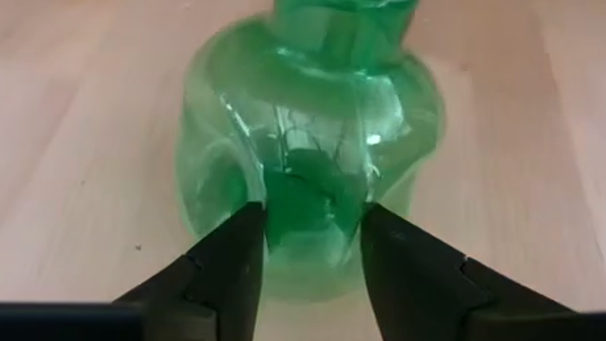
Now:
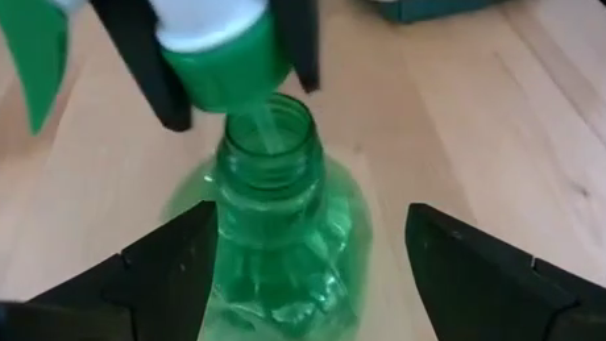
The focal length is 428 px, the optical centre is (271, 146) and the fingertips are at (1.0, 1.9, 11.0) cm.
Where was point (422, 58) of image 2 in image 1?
out of view
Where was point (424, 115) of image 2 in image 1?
[542, 51]
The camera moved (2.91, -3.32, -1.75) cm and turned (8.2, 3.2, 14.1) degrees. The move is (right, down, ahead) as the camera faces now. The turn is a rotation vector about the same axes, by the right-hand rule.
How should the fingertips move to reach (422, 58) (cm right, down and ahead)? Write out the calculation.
Match in image 1: out of view, so can't triangulate
Depth by eye ≈ 31.7 cm
Right of the camera = (x − centre x) × depth ÷ focal length = (422 − 271) × 31.7 ÷ 428 = 11.2 cm
Down from the camera = (y − centre y) × depth ÷ focal length = (58 − 146) × 31.7 ÷ 428 = -6.5 cm
From the fingertips = (right, down, depth) − fingertips = (11.2, -6.5, 31.7) − (1.0, 1.9, 11.0) = (10.2, -8.4, 20.7) cm
Between the fingers? no
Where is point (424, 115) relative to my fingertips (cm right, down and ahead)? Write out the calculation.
Match in image 1: (542, 51)
Lens distortion: small
Corrected for the turn = (542, 51) rotated by (-8.2, -3.2, -14.1) degrees = (481, 59)
Shift in x = 481 − 424 = 57 px
Pixels from centre = 481 − 271 = 210 px
Depth = (focal length × move right − pixels from centre × move ahead) ÷ shift = (428 × 2.91 − 210 × (-1.75)) ÷ 57 = (1245.48 − (-367.5)) ÷ 57 = 1612.98 ÷ 57 = 28.3 cm
Right of the camera ≈ 10.3 cm
Down from the camera ≈ -2.1 cm
From the fingertips = (right, down, depth) − fingertips = (10.3, -2.1, 28.3) − (1.0, 1.9, 11.0) = (9.3, -4.0, 17.3) cm
Between the fingers? no
